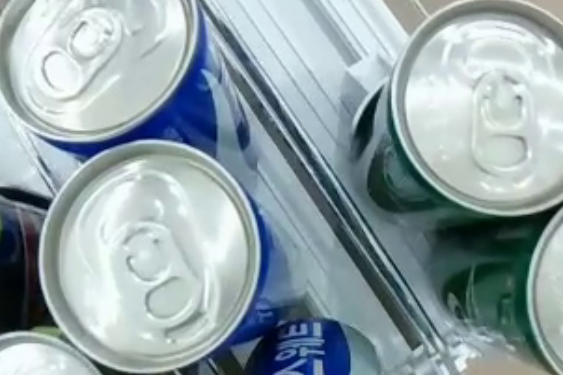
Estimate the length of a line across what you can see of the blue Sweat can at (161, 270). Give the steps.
Real size ≈ 5.0 cm
Endpoints: (113, 149), (198, 360)
Size in the image = sqrt((198 - 113)^2 + (360 - 149)^2) = 227 px
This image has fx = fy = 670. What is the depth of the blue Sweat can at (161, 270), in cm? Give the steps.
Distance from the camera = focal length * real size / size in the image = 670 * 5.0 / 227 = 14.8 cm
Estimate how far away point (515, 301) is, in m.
0.158
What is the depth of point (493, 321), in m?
0.192
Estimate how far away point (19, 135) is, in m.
0.279
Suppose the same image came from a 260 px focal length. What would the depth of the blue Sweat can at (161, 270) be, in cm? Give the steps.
Distance from the camera = focal length * real size / size in the image = 260 * 5.0 / 227 = 5.7 cm
